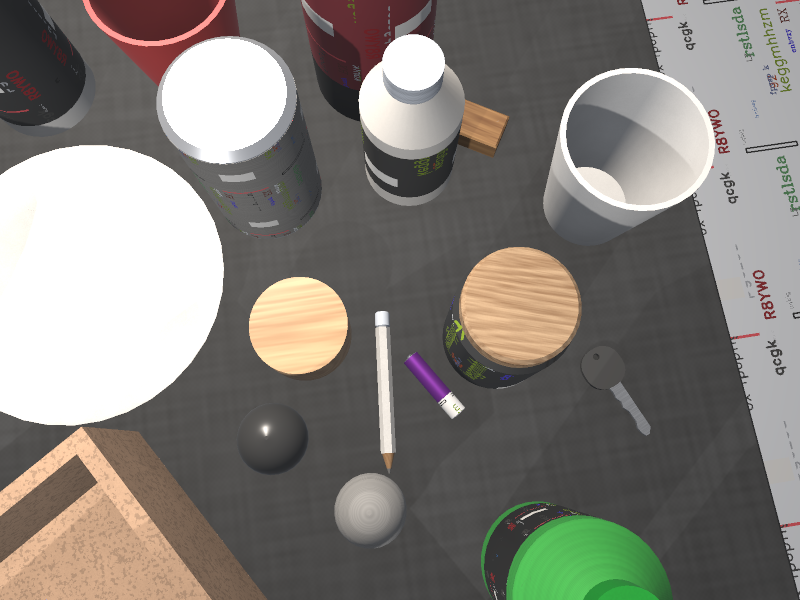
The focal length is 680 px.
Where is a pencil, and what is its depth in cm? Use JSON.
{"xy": [385, 388], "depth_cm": 40.3}
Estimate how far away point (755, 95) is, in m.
1.22
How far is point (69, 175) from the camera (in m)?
0.42
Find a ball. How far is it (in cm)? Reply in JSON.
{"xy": [370, 510], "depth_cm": 35.7}
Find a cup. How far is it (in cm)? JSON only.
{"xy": [625, 154], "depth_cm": 41.3}
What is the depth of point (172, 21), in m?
0.44
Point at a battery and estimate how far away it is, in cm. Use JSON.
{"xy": [434, 385], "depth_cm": 40.1}
